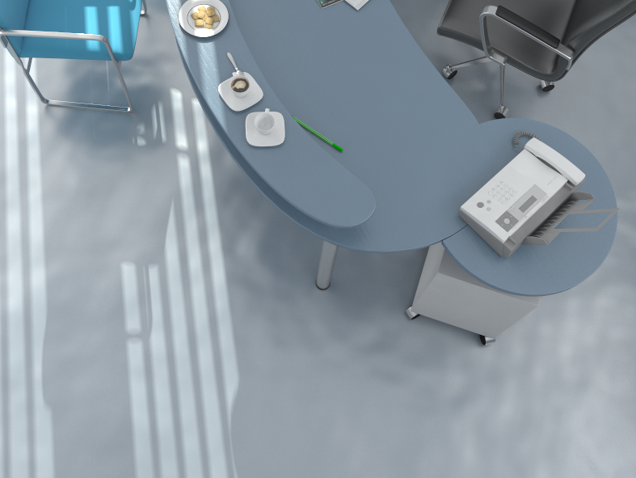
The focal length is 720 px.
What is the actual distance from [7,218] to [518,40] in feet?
7.35

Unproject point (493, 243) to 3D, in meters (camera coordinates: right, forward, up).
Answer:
(0.55, 2.23, -0.02)

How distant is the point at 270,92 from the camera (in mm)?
2240

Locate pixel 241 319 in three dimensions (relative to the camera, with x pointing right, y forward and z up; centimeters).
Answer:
(-31, 291, -33)

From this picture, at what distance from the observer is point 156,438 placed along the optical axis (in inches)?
108

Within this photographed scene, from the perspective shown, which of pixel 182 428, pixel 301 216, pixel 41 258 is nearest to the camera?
pixel 301 216

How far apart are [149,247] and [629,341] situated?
2034 mm

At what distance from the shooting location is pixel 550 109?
10.9 ft

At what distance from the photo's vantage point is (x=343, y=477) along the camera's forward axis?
2.73 metres

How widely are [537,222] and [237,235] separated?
51.6 inches

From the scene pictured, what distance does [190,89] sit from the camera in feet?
10.7

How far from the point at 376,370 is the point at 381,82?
114cm

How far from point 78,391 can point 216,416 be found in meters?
0.53

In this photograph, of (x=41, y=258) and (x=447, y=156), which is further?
(x=41, y=258)

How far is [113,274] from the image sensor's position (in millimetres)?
2947

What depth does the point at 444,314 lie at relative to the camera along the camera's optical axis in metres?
2.77

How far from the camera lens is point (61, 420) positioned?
275 centimetres

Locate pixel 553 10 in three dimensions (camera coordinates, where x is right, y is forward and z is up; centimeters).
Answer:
(100, 301, 98)

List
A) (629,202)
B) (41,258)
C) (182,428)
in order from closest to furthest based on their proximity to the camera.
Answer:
(182,428)
(41,258)
(629,202)

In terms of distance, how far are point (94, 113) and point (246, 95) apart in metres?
1.23

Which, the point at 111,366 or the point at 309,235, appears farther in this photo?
the point at 309,235

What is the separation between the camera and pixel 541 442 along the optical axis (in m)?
2.81

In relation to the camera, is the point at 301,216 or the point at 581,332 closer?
the point at 301,216
